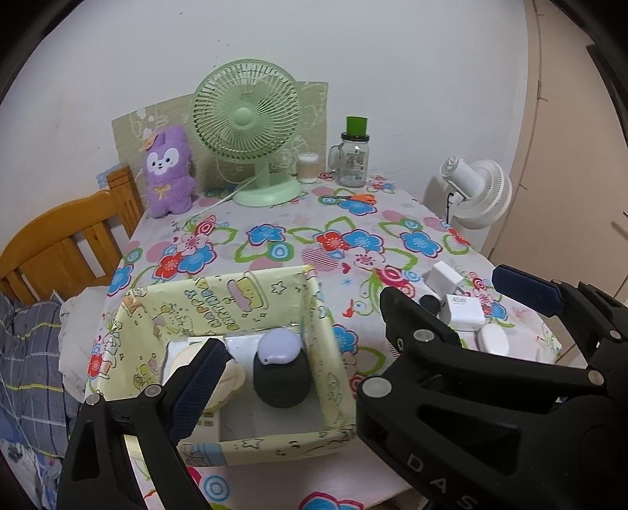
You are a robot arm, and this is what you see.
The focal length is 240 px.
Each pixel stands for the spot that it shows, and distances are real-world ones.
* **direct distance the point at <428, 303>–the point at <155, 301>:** 33.2 cm
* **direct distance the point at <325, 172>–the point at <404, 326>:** 67.6 cm
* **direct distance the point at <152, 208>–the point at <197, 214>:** 13.4 cm
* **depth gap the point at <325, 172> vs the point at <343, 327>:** 39.2 cm
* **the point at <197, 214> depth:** 49.2 cm
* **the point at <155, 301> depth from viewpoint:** 20.0 cm
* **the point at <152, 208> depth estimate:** 47.5 cm
